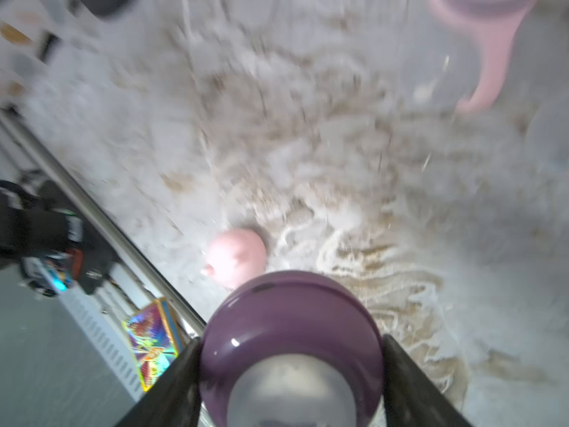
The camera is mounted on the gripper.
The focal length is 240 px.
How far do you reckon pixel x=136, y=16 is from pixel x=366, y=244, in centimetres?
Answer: 49.0 centimetres
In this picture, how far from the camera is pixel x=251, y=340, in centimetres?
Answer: 7.8 centimetres
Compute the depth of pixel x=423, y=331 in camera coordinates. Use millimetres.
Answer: 247 millimetres
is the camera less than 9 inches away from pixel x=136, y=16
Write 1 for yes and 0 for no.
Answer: 0
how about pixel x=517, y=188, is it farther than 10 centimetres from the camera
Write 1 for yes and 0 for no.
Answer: 1
